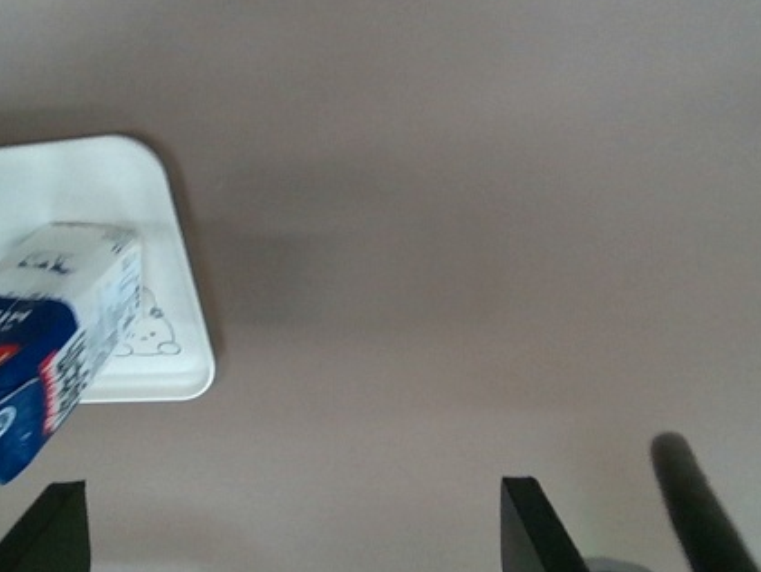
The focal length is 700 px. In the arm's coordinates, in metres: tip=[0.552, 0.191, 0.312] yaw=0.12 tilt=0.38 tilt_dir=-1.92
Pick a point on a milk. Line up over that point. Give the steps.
Milk: at (2, 350)
Where the gripper would land: (405, 114)
Offset right in the image: about -0.193 m
Offset up in the image: about -0.086 m
Image right, in the arm's axes = (cos(yaw), sin(yaw)) = (cos(0.12), sin(0.12)) = (0.993, 0.120)
Image up, in the arm's axes = (-sin(yaw), cos(yaw)) = (-0.120, 0.993)
Move = offset right * image right + offset up * image up = -0.193 * (0.993, 0.120) + (-0.086) * (-0.120, 0.993) = (-0.181, -0.109) m
New position = tip + move = (0.552, 0.191) + (-0.181, -0.109) = (0.371, 0.082) m
Length of the move = sqrt((-0.181)^2 + (-0.109)^2) = 0.211 m
Lined up before moving (within 0.02 m)? 0.211 >= 0.02, so no
